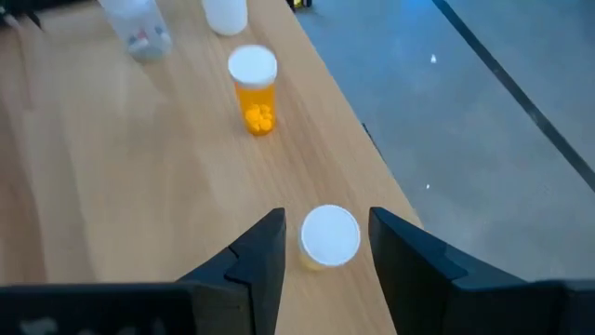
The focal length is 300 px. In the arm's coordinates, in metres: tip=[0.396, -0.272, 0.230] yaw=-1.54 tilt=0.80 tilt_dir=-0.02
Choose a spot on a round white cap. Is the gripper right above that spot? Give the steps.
Round white cap: at (329, 228)
Where the gripper would land: (324, 234)
Gap right in the image ≈ 0.002 m
Gap up in the image ≈ 0.002 m
Image right, in the arm's axes = (cos(yaw), sin(yaw)) = (cos(-1.54), sin(-1.54)) = (0.031, -1.000)
Image up, in the arm's axes = (-sin(yaw), cos(yaw)) = (1.000, 0.031)
Move = gap right * image right + gap up * image up = 0.002 * (0.031, -1.000) + 0.002 * (1.000, 0.031) = (0.002, -0.002) m
Target = tip + move = (0.396, -0.272) + (0.002, -0.002) = (0.398, -0.274) m
Length of the move = sqrt(0.002^2 + (-0.002)^2) = 0.003 m
Lined up (within 0.02 m)? 0.003 < 0.02, so yes
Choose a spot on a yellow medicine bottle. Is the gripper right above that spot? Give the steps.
Yellow medicine bottle: at (253, 60)
Where the gripper would land: (324, 234)
Gap right in the image ≈ -0.037 m
Gap up in the image ≈ 0.093 m
Image right, in the arm's axes = (cos(yaw), sin(yaw)) = (cos(-1.54), sin(-1.54)) = (0.031, -1.000)
Image up, in the arm's axes = (-sin(yaw), cos(yaw)) = (1.000, 0.031)
Move = gap right * image right + gap up * image up = -0.037 * (0.031, -1.000) + 0.093 * (1.000, 0.031) = (0.092, 0.040) m
Target = tip + move = (0.396, -0.272) + (0.092, 0.040) = (0.488, -0.232) m
Length of the move = sqrt(0.092^2 + 0.040^2) = 0.100 m
Lined up (within 0.02 m)? 0.100 >= 0.02, so no
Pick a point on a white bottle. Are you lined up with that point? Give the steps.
White bottle: at (221, 19)
Where the gripper would land: (324, 234)
Gap right in the image ≈ -0.072 m
Gap up in the image ≈ 0.176 m
Image right, in the arm's axes = (cos(yaw), sin(yaw)) = (cos(-1.54), sin(-1.54)) = (0.031, -1.000)
Image up, in the arm's axes = (-sin(yaw), cos(yaw)) = (1.000, 0.031)
Move = gap right * image right + gap up * image up = -0.072 * (0.031, -1.000) + 0.176 * (1.000, 0.031) = (0.174, 0.077) m
Target = tip + move = (0.396, -0.272) + (0.174, 0.077) = (0.570, -0.195) m
Length of the move = sqrt(0.174^2 + 0.077^2) = 0.190 m
Lined up (within 0.02 m)? 0.190 >= 0.02, so no
